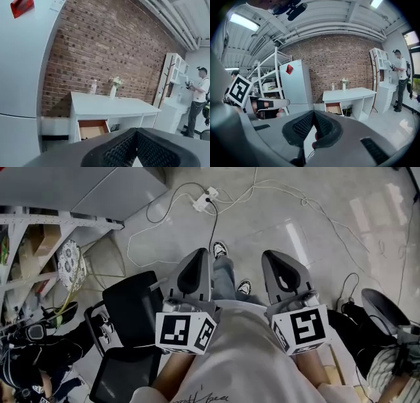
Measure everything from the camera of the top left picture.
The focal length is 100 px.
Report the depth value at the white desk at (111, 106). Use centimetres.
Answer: 111.3 centimetres or so.
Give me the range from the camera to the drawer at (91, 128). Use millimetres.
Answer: About 957 millimetres.
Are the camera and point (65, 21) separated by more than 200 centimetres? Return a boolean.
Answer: false
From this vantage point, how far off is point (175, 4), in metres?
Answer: About 1.159 metres from the camera.
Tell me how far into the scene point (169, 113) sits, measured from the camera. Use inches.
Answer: Approximately 62.6 inches.
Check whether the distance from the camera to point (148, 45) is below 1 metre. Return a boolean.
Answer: false
